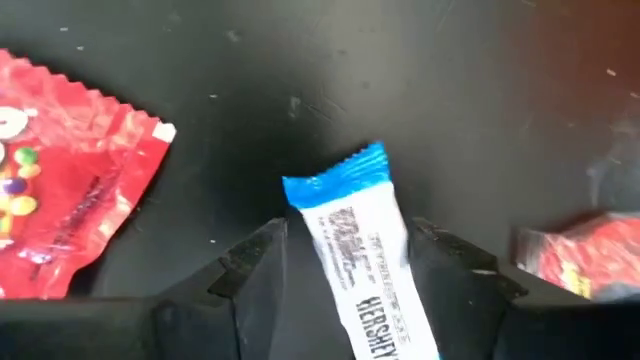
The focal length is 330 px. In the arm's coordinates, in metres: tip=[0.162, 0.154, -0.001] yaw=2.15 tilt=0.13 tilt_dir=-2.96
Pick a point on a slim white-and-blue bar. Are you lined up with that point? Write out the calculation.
Slim white-and-blue bar: at (362, 262)
Going straight down, the gripper lands at: (350, 232)
Error right in the picture ≈ 0.003 m
Error up in the picture ≈ -0.008 m
Picture right, in the arm's axes = (cos(yaw), sin(yaw)) = (cos(2.15), sin(2.15)) = (-0.547, 0.837)
Picture up, in the arm's axes = (-sin(yaw), cos(yaw)) = (-0.837, -0.547)
Move = error right × picture right + error up × picture up = 0.003 × (-0.547, 0.837) + (-0.008) × (-0.837, -0.547) = (0.005, 0.007) m
Goal = tip + move = (0.162, 0.154) + (0.005, 0.007) = (0.167, 0.161) m
Distance to move = √(0.005² + 0.007²) = 0.009 m
Lined up (within 0.02 m)? 0.009 < 0.02, so yes
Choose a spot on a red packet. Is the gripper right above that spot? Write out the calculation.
Red packet: at (60, 190)
Going straight down, the gripper lands at: (350, 232)
Error right in the picture ≈ -0.081 m
Error up in the picture ≈ 0.019 m
Picture right, in the arm's axes = (cos(yaw), sin(yaw)) = (cos(2.15), sin(2.15)) = (-0.547, 0.837)
Picture up, in the arm's axes = (-sin(yaw), cos(yaw)) = (-0.837, -0.547)
Move = error right × picture right + error up × picture up = -0.081 × (-0.547, 0.837) + 0.019 × (-0.837, -0.547) = (0.028, -0.078) m
Goal = tip + move = (0.162, 0.154) + (0.028, -0.078) = (0.190, 0.076) m
Distance to move = √(0.028² + (-0.078)²) = 0.083 m
Lined up (within 0.02 m)? 0.083 ≥ 0.02, so no
